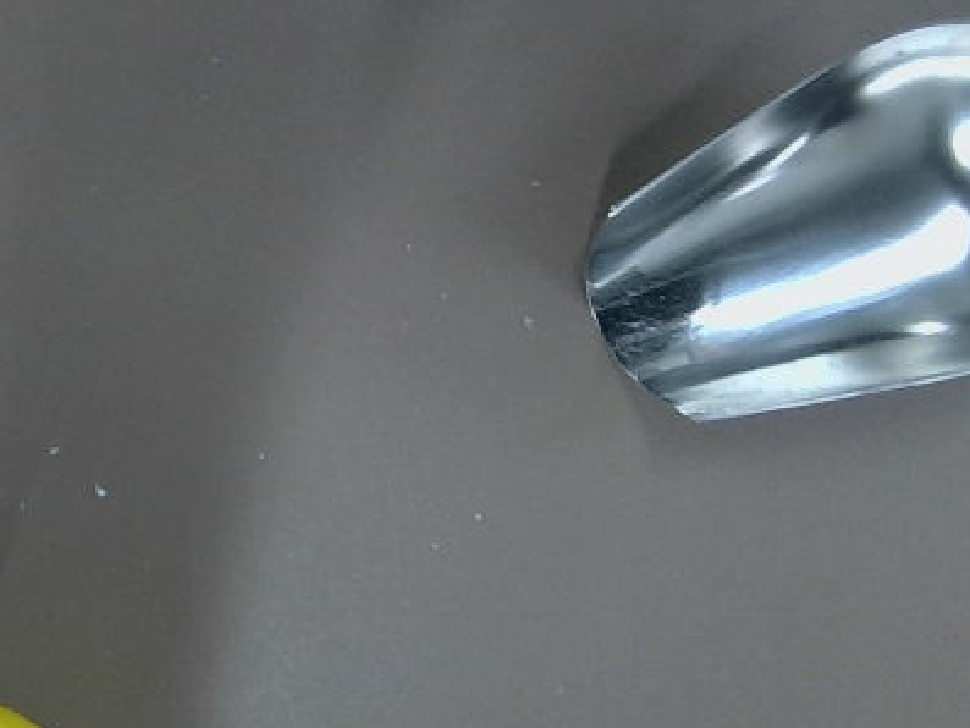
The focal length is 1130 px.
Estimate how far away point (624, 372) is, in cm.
35.1
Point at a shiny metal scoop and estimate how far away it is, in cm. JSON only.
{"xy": [873, 221], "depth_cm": 32.4}
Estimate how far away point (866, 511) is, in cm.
35.2
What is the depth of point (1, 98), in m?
0.35
